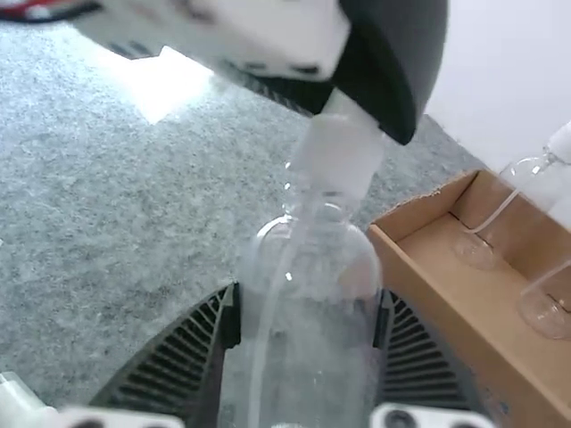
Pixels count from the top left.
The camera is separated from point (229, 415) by 18.2 cm.
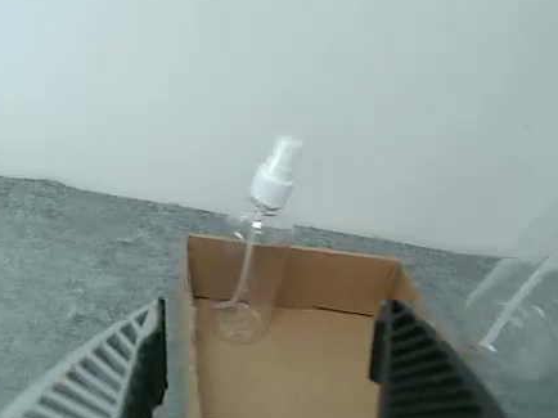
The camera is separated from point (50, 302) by 41.5 cm.
